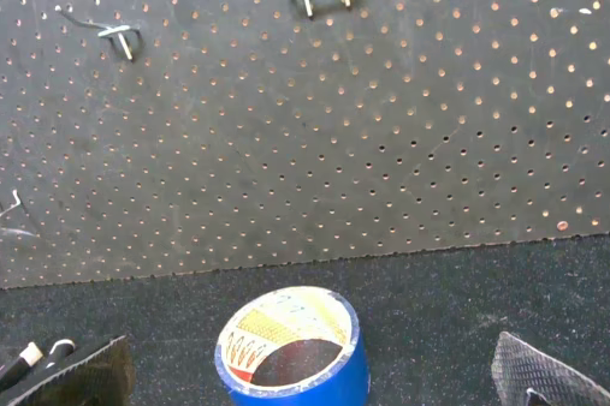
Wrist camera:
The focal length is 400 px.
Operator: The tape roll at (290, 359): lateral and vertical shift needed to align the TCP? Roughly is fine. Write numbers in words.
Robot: Left by two centimetres, then down by fifteen centimetres
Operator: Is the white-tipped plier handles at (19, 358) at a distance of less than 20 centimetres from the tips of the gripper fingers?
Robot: No
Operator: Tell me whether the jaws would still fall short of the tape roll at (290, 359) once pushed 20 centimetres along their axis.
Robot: No
